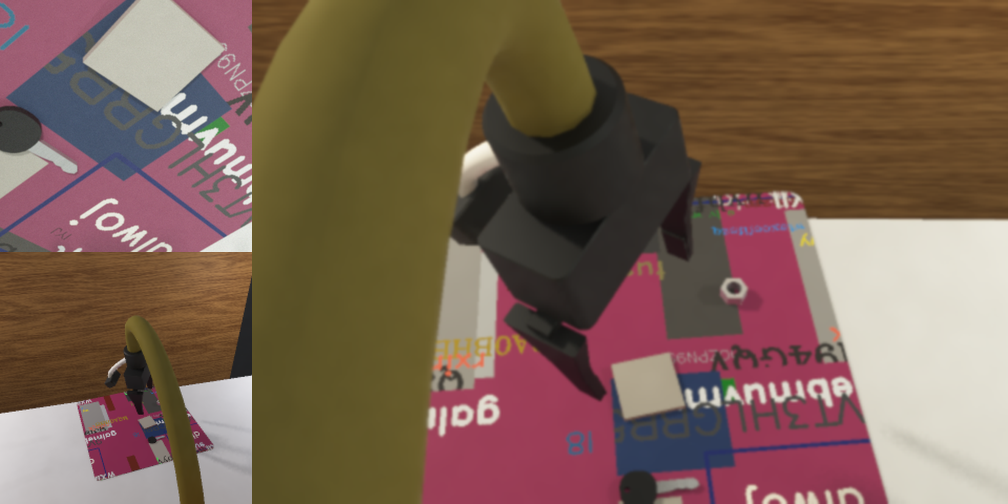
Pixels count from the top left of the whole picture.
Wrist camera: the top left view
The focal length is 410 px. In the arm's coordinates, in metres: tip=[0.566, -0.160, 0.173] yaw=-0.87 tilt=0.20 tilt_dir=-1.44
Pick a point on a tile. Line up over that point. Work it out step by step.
Tile: at (154, 49)
Going straight down, the gripper lands at: (143, 49)
Gap right in the image ≈ 0.005 m
Gap up in the image ≈ 0.000 m
Image right, in the arm's axes = (cos(yaw), sin(yaw)) = (cos(-0.87), sin(-0.87)) = (0.645, -0.764)
Image up, in the arm's axes = (-sin(yaw), cos(yaw)) = (0.764, 0.645)
Move = gap right × image right + gap up × image up = 0.005 × (0.645, -0.764) + 0.000 × (0.764, 0.645) = (0.003, -0.004) m
Goal = tip + move = (0.566, -0.160) + (0.003, -0.004) = (0.569, -0.164) m
Distance to move = √(0.003² + (-0.004)²) = 0.005 m
Lined up before the move (within 0.02 m)? 0.005 < 0.02, so yes
